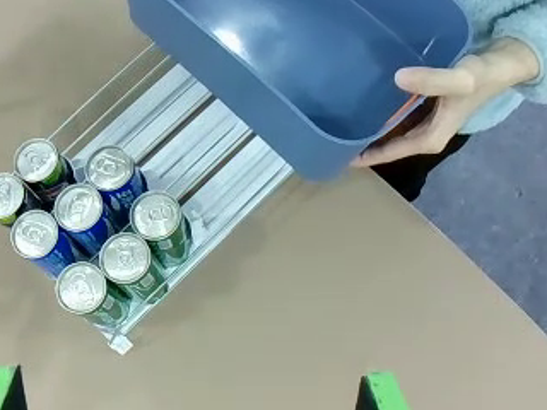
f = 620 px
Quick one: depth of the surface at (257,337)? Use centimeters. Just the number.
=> 70.8
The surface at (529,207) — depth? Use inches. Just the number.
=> 69.6
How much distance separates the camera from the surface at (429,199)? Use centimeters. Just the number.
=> 177.2
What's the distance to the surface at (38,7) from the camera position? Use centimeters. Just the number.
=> 83.9
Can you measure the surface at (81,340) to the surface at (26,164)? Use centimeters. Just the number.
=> 22.2
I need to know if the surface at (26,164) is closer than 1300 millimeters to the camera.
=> yes
